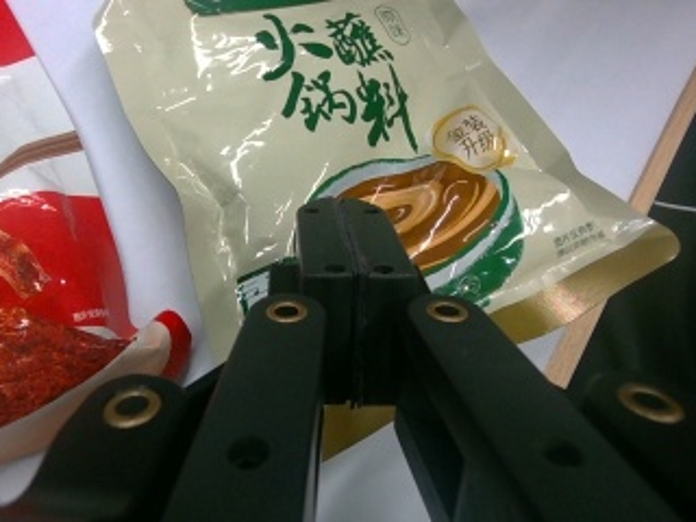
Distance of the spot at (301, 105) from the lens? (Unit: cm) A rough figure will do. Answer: 14 cm
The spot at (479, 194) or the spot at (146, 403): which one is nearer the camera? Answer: the spot at (146, 403)
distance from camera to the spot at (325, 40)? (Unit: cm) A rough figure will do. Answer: 15 cm
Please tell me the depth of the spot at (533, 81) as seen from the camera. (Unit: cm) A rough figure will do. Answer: 19 cm
